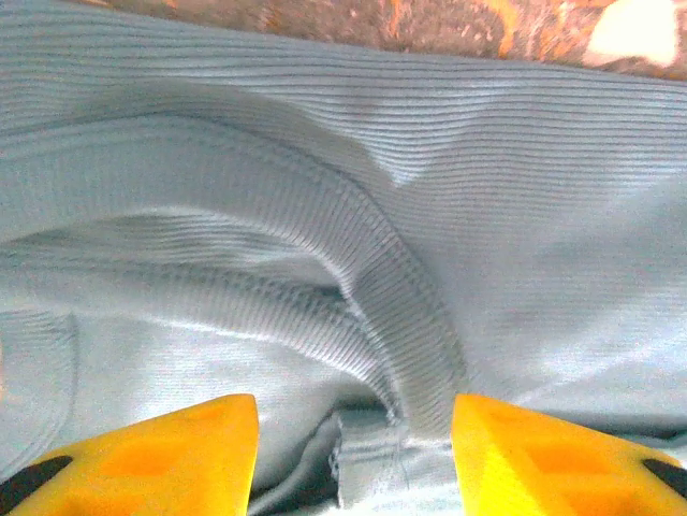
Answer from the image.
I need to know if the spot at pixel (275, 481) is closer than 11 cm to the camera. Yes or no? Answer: no
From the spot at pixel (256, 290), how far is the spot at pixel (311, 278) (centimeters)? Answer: about 1.6 cm
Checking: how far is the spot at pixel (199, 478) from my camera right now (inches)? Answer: about 2.4 in
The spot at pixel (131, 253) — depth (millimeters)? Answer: about 109 mm
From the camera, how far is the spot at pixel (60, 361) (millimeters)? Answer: about 128 mm
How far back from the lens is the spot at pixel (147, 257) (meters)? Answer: about 0.111 m
